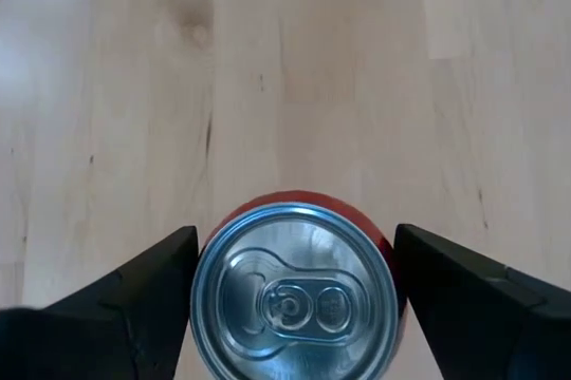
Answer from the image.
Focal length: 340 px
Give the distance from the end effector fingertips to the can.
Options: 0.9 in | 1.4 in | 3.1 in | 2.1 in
0.9 in
